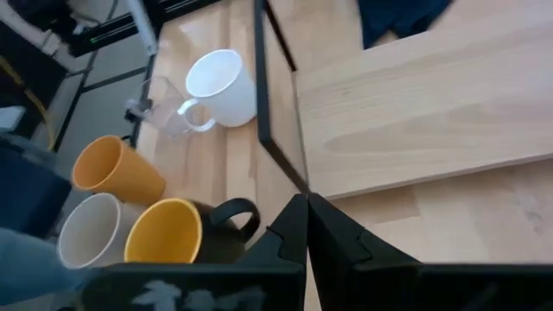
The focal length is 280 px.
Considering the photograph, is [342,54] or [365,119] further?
[342,54]

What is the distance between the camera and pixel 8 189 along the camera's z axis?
1.08 meters

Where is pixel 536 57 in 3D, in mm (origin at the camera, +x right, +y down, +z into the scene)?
(276, -107, 294)

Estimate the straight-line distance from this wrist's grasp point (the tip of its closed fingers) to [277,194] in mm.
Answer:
260

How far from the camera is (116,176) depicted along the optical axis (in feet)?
1.14

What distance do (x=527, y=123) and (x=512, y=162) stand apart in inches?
1.76

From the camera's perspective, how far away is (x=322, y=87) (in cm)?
36.8

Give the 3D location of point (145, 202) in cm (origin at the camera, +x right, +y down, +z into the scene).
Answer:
(-19.7, 6.8, 41.7)

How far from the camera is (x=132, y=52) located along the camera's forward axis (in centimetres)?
238.2

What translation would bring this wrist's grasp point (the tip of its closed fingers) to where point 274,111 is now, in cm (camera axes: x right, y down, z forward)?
(-1.3, -5.4, 10.7)

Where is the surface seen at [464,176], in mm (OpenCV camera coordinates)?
(206, 21, 303)

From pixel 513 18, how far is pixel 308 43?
27.6 cm

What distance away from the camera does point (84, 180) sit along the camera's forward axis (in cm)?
36.4

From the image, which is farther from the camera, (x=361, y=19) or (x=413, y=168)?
(x=361, y=19)

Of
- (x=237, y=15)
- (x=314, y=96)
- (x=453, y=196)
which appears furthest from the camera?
(x=237, y=15)

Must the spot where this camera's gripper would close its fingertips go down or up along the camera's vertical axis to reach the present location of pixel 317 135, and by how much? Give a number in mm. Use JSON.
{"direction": "up", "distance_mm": 45}

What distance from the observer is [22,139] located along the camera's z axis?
1119 millimetres

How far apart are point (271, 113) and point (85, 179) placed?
30.2 cm

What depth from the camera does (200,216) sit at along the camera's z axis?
0.26m

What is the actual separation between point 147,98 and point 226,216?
1.264 ft

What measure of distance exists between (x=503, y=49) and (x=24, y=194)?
1433 millimetres

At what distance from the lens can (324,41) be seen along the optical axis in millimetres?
471

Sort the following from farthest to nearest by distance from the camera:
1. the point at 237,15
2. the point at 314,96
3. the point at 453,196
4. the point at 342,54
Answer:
the point at 237,15, the point at 342,54, the point at 314,96, the point at 453,196

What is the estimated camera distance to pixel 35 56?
232.2 centimetres

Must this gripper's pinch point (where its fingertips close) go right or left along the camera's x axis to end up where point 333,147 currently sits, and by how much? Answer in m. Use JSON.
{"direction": "right", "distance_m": 0.055}

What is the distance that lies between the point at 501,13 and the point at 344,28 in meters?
0.21

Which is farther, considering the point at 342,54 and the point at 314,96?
the point at 342,54
